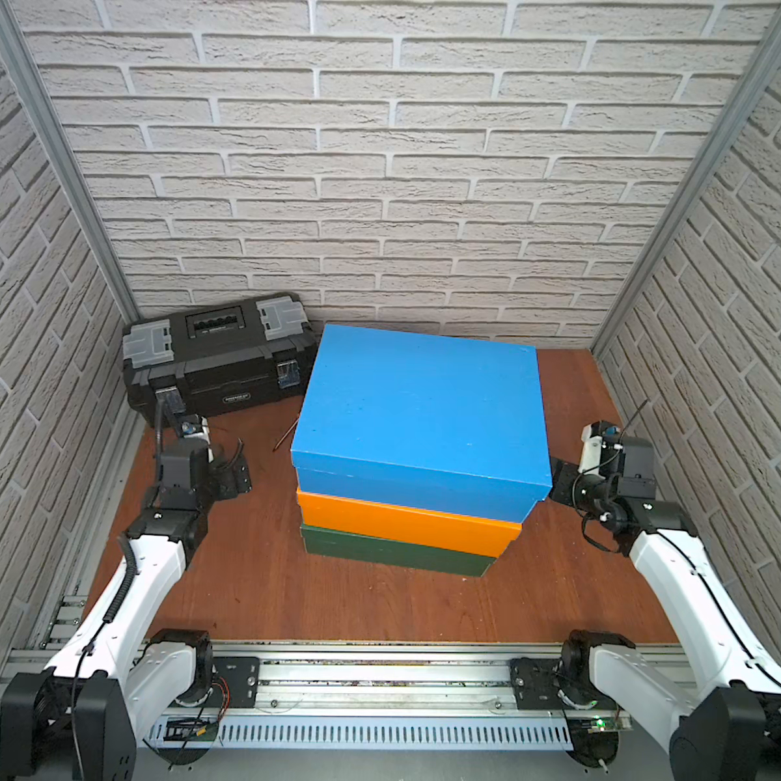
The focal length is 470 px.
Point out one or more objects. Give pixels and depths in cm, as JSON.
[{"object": "orange shoebox", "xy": [424, 527], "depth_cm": 68.2}, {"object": "green shoebox", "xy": [321, 542], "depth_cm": 81.3}, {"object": "blue shoebox", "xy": [364, 438], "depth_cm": 63.3}, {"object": "black grey toolbox", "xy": [271, 340], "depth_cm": 100.2}]
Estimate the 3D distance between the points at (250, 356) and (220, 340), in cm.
8.0
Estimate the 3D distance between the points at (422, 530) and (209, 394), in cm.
55.7
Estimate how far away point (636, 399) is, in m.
1.12
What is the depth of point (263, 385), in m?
1.04
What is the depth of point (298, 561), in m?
0.89
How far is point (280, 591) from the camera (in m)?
0.86
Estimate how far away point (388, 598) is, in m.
0.85
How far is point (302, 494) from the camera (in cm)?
71.4
